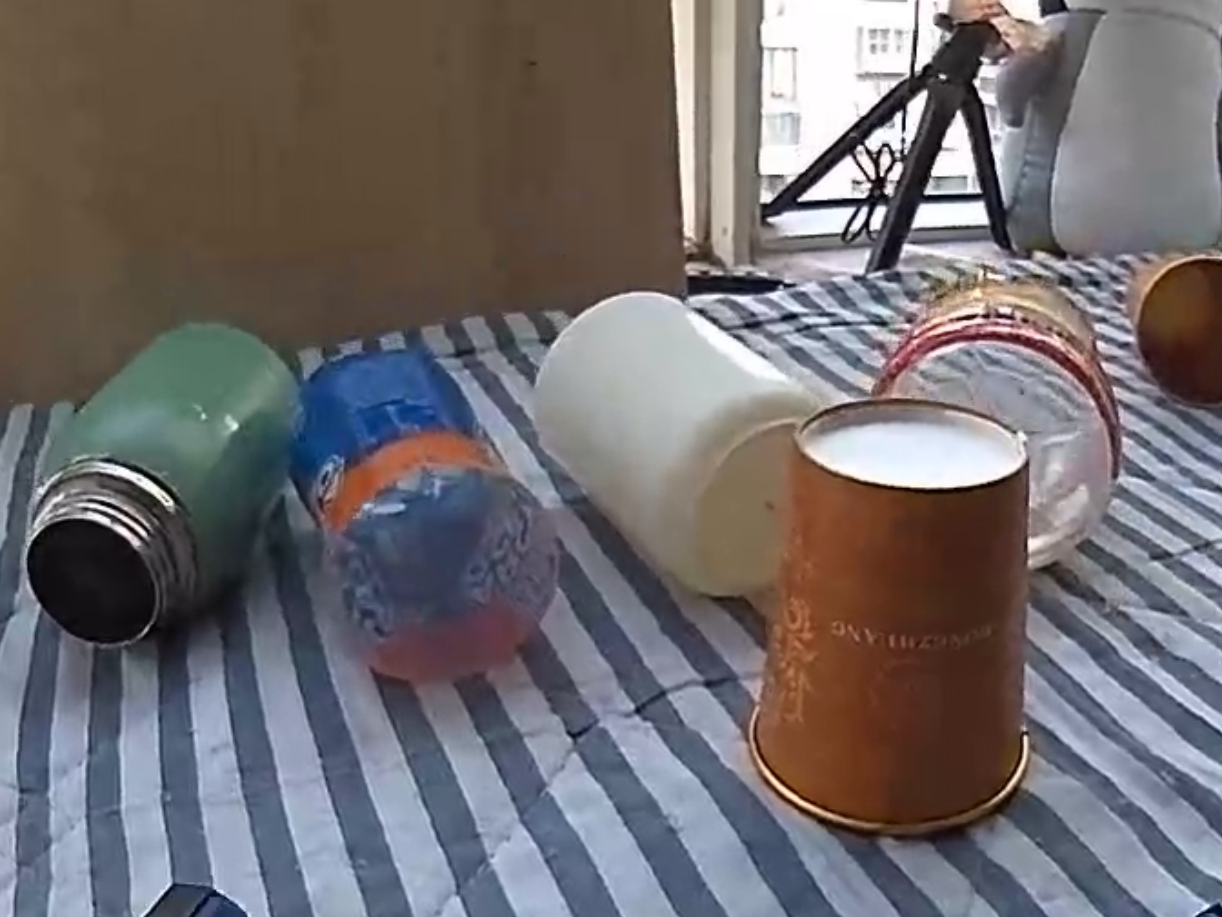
(1) Measuring horizontal pixel position from the image's left edge, is the orange-brown paper cup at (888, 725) farther from that edge than the green steel flask?
Solution: yes
(2) Which horizontal direction in the image must a gripper holding the green steel flask go to deliver it to the orange-brown paper cup, right or left?
Solution: right
(3) If the photo were rotated 90 degrees clockwise, which would be further left: the orange-brown paper cup or the green steel flask?
Solution: the orange-brown paper cup
